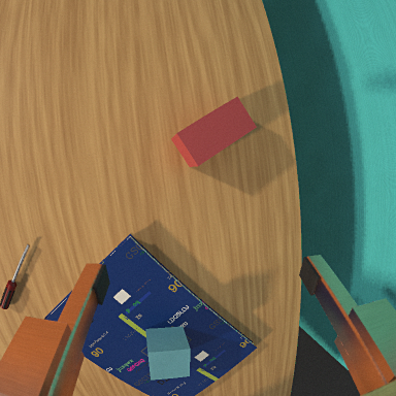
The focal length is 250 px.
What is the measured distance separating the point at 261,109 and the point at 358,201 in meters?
0.42

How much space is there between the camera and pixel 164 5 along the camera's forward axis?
0.775 ft

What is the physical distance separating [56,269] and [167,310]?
13.3 cm

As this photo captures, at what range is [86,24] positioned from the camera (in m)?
0.22

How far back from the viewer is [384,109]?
39.9cm

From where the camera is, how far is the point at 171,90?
251 millimetres

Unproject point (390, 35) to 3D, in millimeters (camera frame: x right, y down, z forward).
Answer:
(384, -318, 321)

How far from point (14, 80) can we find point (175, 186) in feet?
0.73

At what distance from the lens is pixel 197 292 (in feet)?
0.92

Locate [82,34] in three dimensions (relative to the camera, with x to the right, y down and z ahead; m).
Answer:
(-0.127, -0.184, 0.220)

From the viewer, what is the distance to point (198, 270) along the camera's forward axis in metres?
0.28

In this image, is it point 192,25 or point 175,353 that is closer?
point 175,353

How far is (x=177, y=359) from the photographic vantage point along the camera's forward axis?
222 millimetres

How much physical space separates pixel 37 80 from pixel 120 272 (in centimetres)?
22.7

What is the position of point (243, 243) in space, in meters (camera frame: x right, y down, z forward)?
(0.054, 0.053, 0.288)

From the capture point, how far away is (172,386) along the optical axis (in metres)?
0.27

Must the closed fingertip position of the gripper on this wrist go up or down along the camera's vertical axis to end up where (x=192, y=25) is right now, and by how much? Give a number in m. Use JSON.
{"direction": "up", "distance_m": 0.240}

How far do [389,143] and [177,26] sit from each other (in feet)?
1.51

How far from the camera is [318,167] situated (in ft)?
2.19

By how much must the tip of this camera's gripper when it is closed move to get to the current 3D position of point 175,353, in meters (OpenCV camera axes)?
(-0.026, 0.119, 0.097)

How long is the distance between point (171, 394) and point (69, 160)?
0.33 metres
